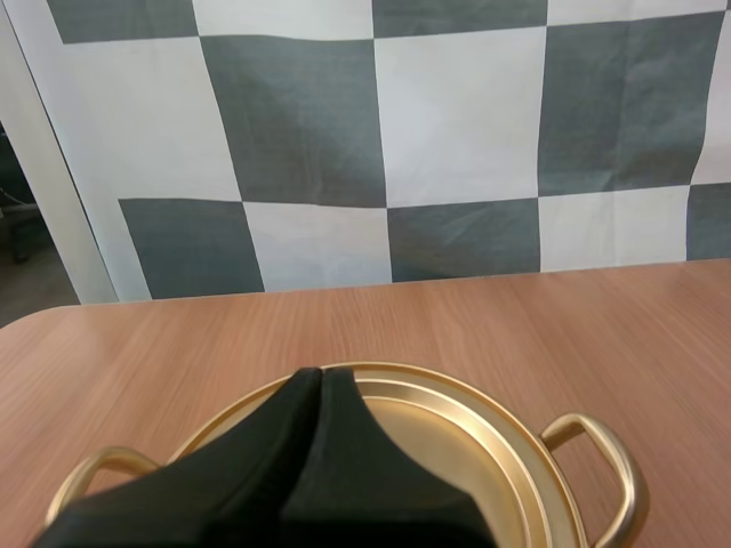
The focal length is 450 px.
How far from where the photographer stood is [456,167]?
440 millimetres

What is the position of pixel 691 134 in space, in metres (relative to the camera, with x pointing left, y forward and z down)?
(-0.310, 0.428, -0.136)

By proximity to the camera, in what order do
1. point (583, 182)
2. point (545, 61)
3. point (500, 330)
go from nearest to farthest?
point (500, 330)
point (545, 61)
point (583, 182)

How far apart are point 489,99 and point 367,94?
4.59 inches

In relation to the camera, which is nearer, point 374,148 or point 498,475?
point 498,475

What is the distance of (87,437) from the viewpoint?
305 millimetres

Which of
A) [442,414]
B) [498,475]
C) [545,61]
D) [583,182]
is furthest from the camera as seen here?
[583,182]

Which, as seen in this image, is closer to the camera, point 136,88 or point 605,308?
point 605,308

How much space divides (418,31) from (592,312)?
29.9cm

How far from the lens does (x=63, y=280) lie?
2.09m

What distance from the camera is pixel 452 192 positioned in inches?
17.56

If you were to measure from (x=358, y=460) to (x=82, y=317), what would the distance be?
0.47 meters

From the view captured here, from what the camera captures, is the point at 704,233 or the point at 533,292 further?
the point at 704,233

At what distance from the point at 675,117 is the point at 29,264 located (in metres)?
2.79

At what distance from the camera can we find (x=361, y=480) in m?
0.06

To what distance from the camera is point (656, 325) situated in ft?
1.22

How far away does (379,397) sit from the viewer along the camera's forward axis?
236mm

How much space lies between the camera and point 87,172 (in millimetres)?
487

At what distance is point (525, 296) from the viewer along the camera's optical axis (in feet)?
1.40

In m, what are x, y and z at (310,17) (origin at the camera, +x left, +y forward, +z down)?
(0.057, 0.395, -0.229)

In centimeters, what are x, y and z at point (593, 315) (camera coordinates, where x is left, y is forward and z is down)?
(-19.4, 39.1, 3.8)

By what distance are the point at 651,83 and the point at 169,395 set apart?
506 millimetres

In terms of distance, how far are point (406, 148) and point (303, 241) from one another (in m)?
0.15
